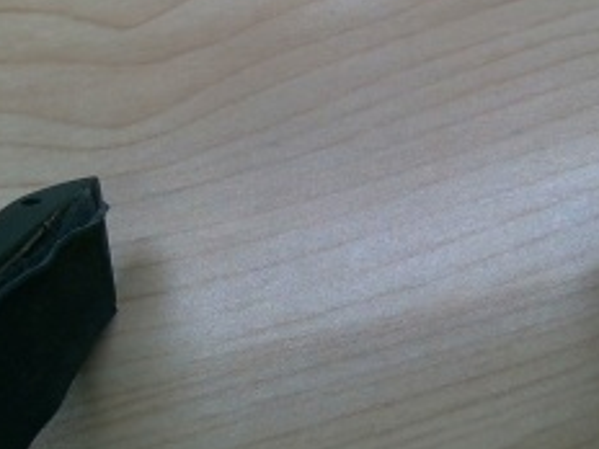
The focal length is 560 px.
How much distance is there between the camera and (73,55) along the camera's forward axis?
11.9 centimetres

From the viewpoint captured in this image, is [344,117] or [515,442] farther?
[344,117]

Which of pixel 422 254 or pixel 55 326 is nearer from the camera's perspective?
pixel 55 326

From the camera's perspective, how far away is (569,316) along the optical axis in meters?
0.10

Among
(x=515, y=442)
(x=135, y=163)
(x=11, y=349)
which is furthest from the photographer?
(x=135, y=163)

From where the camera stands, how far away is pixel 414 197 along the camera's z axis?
0.11 meters

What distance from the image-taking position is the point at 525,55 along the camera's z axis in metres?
0.12

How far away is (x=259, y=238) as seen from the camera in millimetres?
104

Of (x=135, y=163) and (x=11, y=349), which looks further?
(x=135, y=163)

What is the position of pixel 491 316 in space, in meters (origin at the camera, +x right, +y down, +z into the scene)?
(0.034, 0.016, 0.097)

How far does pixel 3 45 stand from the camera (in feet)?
0.40

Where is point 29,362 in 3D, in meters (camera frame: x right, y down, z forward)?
(-0.032, 0.017, 0.070)

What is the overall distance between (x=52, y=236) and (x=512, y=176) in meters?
0.08

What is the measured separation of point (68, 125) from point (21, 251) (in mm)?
52

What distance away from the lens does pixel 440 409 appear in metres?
0.09

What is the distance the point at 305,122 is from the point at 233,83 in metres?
0.02

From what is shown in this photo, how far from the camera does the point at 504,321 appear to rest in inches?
3.80

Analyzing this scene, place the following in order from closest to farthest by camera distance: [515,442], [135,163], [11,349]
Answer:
[11,349], [515,442], [135,163]

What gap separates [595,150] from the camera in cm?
10.7

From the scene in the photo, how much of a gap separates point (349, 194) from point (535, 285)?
0.04 meters

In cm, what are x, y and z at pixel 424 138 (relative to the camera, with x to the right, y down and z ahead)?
(2.5, -1.7, 11.0)

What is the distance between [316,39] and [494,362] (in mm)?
74
